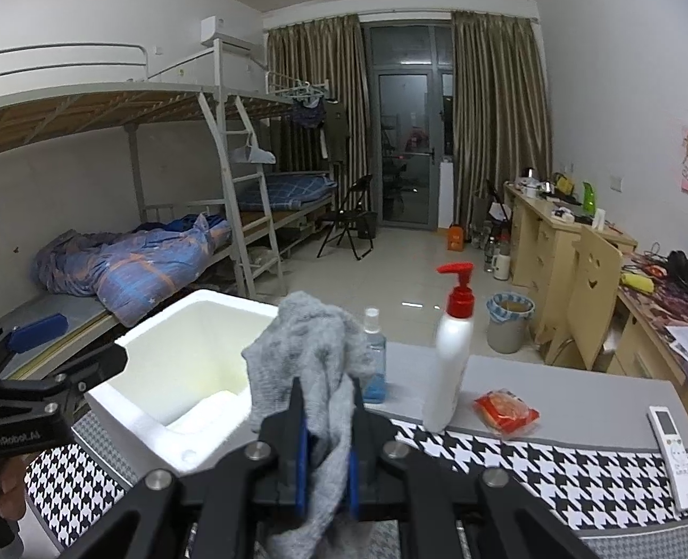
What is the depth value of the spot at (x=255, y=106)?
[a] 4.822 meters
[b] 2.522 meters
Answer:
b
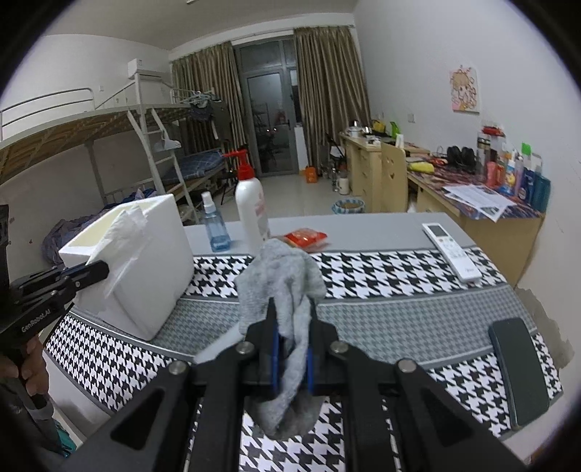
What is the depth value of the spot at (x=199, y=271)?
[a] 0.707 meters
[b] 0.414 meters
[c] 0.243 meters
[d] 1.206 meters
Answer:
b
